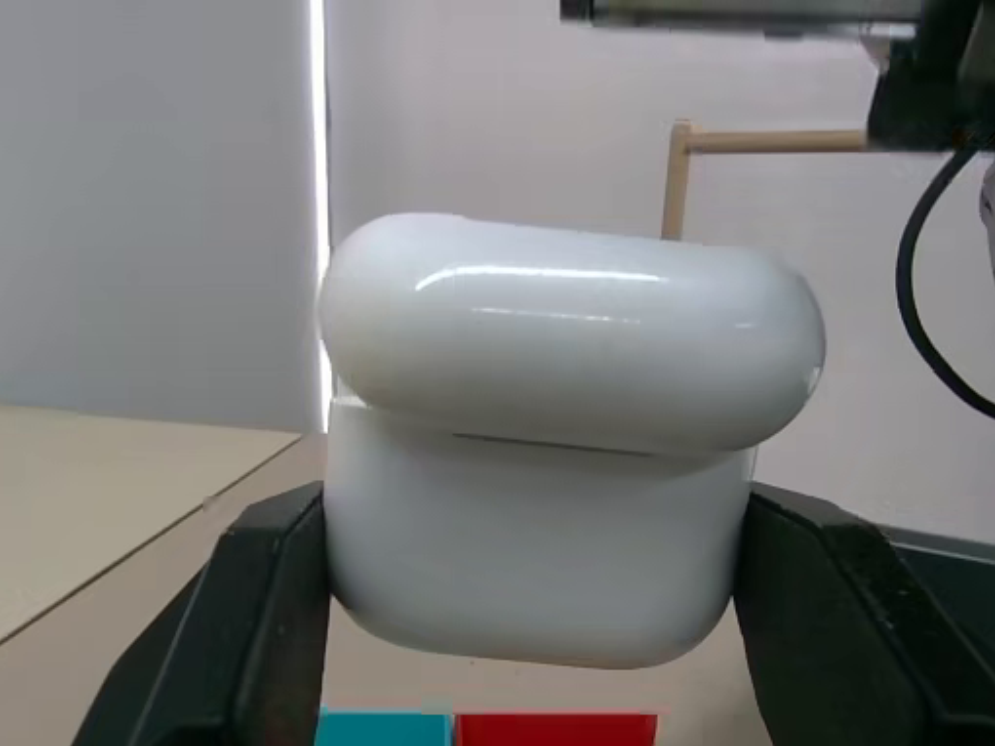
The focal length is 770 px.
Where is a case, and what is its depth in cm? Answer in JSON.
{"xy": [560, 436], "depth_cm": 7.8}
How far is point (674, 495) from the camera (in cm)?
8.4
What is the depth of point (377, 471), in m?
0.086
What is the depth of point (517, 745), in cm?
26.4
